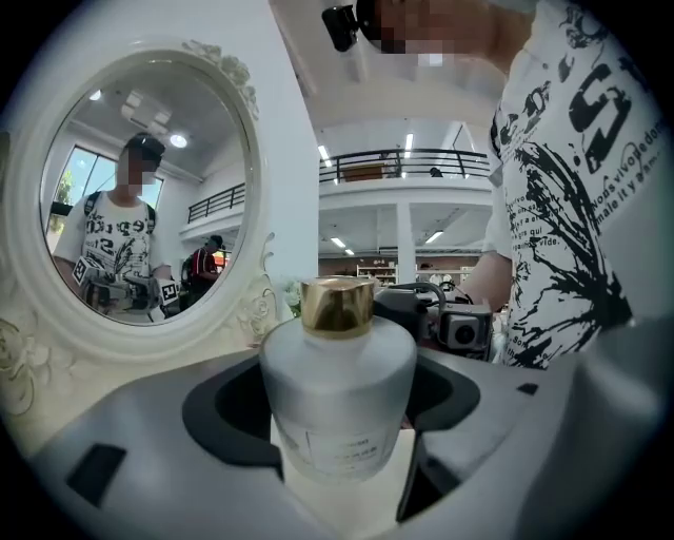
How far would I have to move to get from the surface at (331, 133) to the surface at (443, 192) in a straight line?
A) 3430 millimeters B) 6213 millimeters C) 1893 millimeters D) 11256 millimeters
A
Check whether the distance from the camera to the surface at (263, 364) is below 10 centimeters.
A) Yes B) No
A
